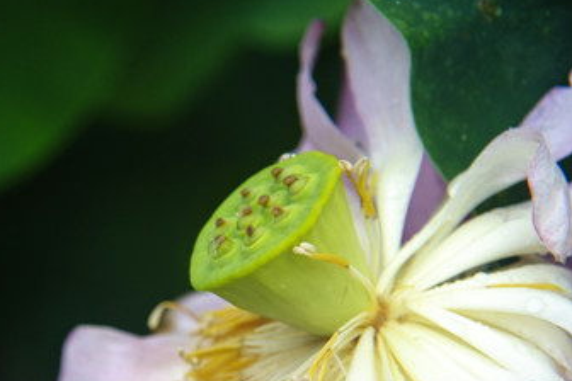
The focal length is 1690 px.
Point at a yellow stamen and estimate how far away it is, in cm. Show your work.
Location: (361, 182)
Edges: (354, 164), (375, 216)
Span in the image = sqrt((375 - 354)^2 + (216 - 164)^2) = 56 px
Physical span: about 1.2 cm
Distance from the camera = focal length * physical span / span in the image = 1690 * 1.2 / 56 = 36.2 cm
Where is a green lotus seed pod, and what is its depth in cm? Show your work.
Location: (271, 240)
Edges: (242, 184), (339, 325)
Span in the image = sqrt((339 - 242)^2 + (325 - 184)^2) = 171 px
Physical span: about 3.3 cm
Distance from the camera = focal length * physical span / span in the image = 1690 * 3.3 / 171 = 32.6 cm
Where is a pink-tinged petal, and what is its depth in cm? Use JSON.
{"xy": [383, 113], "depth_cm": 35.3}
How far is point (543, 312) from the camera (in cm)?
31.2
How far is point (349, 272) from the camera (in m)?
0.329
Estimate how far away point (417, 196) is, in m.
0.355
